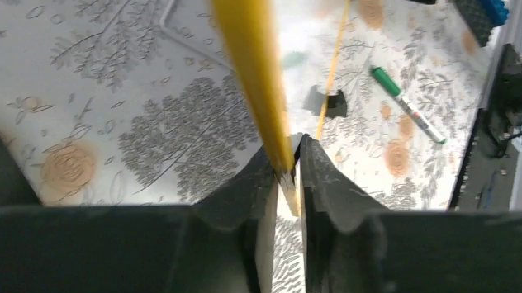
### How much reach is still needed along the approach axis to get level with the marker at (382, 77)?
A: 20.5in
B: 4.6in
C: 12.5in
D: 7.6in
D

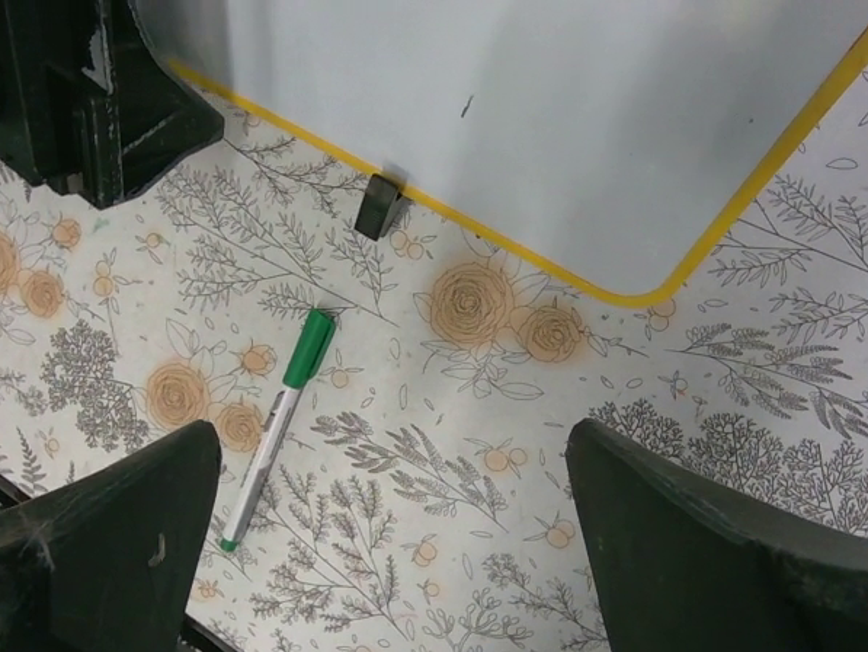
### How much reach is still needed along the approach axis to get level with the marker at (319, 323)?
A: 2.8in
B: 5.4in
B

